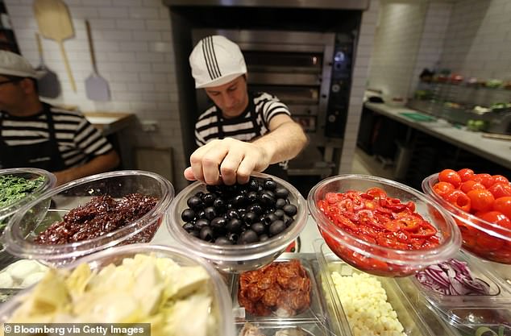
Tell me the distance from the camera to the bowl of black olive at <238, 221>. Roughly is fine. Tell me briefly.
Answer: 51 centimetres.
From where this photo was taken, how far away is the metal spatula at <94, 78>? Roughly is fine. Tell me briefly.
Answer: 201 centimetres from the camera.
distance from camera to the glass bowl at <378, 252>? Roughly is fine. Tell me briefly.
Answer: About 47 centimetres.
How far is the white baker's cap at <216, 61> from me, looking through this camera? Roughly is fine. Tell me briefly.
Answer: It's roughly 110 centimetres from the lens.
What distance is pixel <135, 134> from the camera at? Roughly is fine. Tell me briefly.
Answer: It's about 217 centimetres away.
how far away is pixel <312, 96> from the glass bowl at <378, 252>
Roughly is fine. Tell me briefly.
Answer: About 160 centimetres.
